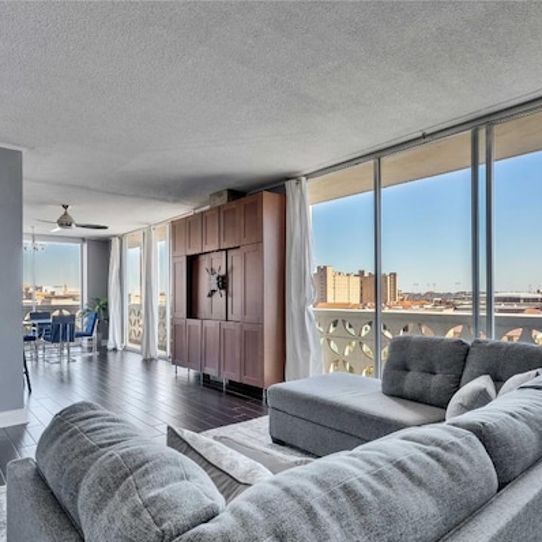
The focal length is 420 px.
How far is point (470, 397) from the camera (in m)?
2.34
